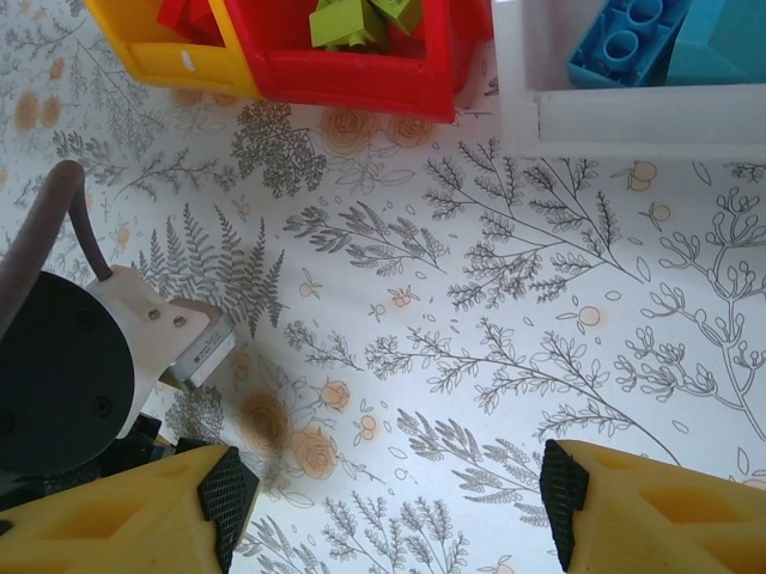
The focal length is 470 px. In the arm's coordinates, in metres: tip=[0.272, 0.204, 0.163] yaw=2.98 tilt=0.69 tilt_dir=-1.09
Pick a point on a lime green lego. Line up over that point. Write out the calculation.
Lime green lego: at (347, 23)
Spot straight below the gripper: (525, 386)
Gap right in the picture ≈ -0.075 m
Gap up in the picture ≈ 0.188 m
Picture right, in the arm's axes = (cos(yaw), sin(yaw)) = (cos(2.98), sin(2.98)) = (-0.987, 0.161)
Picture up, in the arm's axes = (-sin(yaw), cos(yaw)) = (-0.161, -0.987)
Move = gap right · picture right + gap up · picture up = -0.075 · (-0.987, 0.161) + 0.188 · (-0.161, -0.987) = (0.044, -0.198) m
Goal = tip + move = (0.272, 0.204) + (0.044, -0.198) = (0.316, 0.006) m
Distance to move = √(0.044² + (-0.198)²) = 0.203 m
Already lined up (within 0.02 m)? 0.203 ≥ 0.02, so no
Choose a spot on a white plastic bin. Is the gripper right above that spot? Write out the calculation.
White plastic bin: at (552, 118)
Spot straight below the gripper: (525, 386)
Gap right in the picture ≈ 0.023 m
Gap up in the picture ≈ 0.113 m
Picture right, in the arm's axes = (cos(yaw), sin(yaw)) = (cos(2.98), sin(2.98)) = (-0.987, 0.161)
Picture up, in the arm's axes = (-sin(yaw), cos(yaw)) = (-0.161, -0.987)
Move = gap right · picture right + gap up · picture up = 0.023 · (-0.987, 0.161) + 0.113 · (-0.161, -0.987) = (-0.041, -0.108) m
Goal = tip + move = (0.272, 0.204) + (-0.041, -0.108) = (0.231, 0.096) m
Distance to move = √((-0.041)² + (-0.108)²) = 0.116 m
Lined up (within 0.02 m)? 0.116 ≥ 0.02, so no
